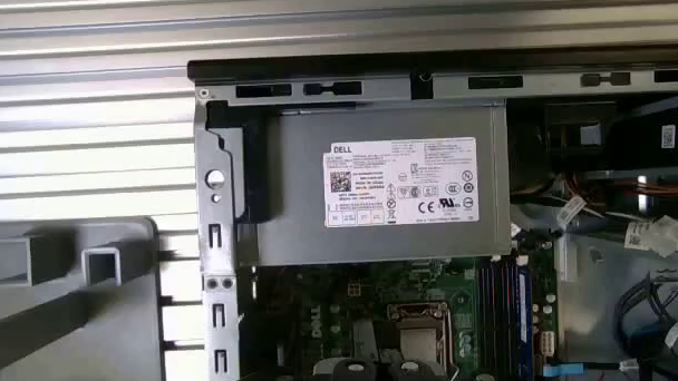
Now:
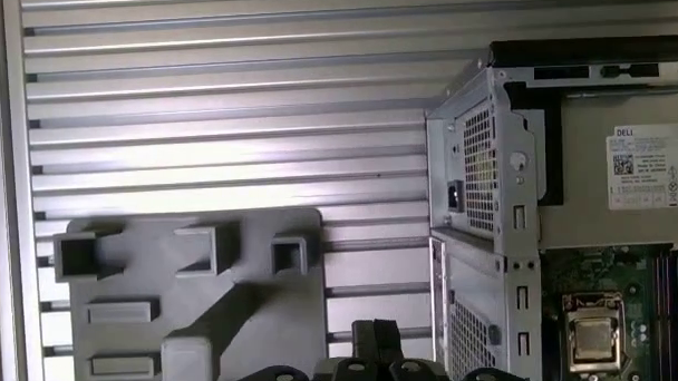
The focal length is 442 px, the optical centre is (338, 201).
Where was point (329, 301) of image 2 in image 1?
[164, 309]
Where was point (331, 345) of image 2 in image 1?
[167, 353]
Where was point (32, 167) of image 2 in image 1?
out of view
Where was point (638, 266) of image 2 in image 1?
[466, 276]
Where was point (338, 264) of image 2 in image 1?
[172, 273]
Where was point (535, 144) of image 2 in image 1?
[231, 162]
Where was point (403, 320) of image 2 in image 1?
hidden
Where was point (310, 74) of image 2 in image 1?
[142, 84]
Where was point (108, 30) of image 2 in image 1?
out of view
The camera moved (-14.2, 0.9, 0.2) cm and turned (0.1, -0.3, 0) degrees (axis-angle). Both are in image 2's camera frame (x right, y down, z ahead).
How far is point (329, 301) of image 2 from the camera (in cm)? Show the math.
Match in image 1: (164, 309)
Lens distortion: small
Corrected for the turn = (164, 309) rotated by (-0.1, 0.3, 0) degrees = (167, 310)
Disparity in x = 167 − 329 = -162 px
Pixels from centre = 167 − 338 = -171 px
Depth = (focal length × move right − pixels from centre × move ahead) / disparity = (442 × (-14.2) − (-171) × 0.2) / (-162) = (-6276.4 − (-34.2)) / (-162) = -6242.2 / (-162) = 38.5 cm
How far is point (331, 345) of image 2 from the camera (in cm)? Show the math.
Match in image 1: (167, 353)
Lens distortion: small
Corrected for the turn = (167, 353) rotated by (-0.1, 0.3, 0) degrees = (170, 354)
Disparity in x = 170 − 331 = -161 px
Pixels from centre = 170 − 338 = -168 px
Depth = (focal length × move right − pixels from centre × move ahead) / disparity = (442 × (-14.2) − (-168) × 0.2) / (-161) = (-6276.4 − (-33.6)) / (-161) = -6242.8 / (-161) = 38.8 cm
